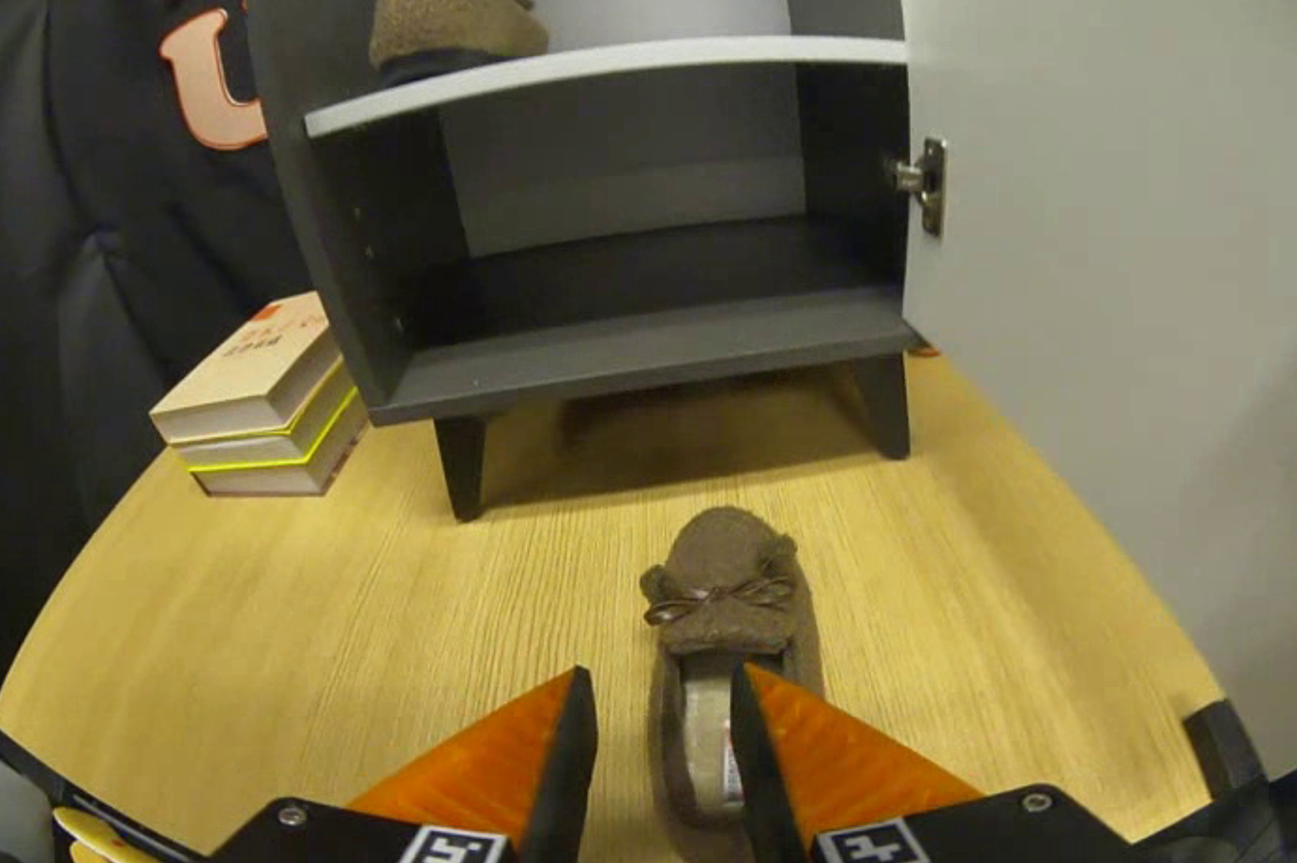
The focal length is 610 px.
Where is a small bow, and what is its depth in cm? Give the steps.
Pixel: (766, 591)
Edges: (648, 610), (793, 588)
Span in the image = √((793 − 648)² + (610 − 588)²) = 147 px
Physical span ≈ 6.7 cm
Distance from the camera = focal length × physical span ÷ span in the image = 610 × 6.7 ÷ 147 = 27.8 cm
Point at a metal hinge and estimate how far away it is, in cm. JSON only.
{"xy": [916, 179], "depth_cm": 28.6}
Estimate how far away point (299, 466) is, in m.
0.453
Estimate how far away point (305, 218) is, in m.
0.268
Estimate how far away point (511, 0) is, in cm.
29.0
